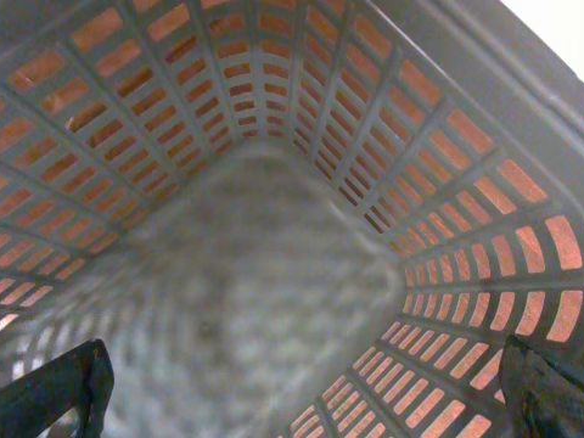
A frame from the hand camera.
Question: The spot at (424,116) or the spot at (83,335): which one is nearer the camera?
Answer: The spot at (424,116)

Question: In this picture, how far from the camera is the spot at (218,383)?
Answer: 14.2 in

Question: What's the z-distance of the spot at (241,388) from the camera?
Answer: 14.2 in

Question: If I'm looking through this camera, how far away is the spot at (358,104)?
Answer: 10.0 in

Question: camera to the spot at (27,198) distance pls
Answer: 10.2 in

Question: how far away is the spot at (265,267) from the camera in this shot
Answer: 15.1 in

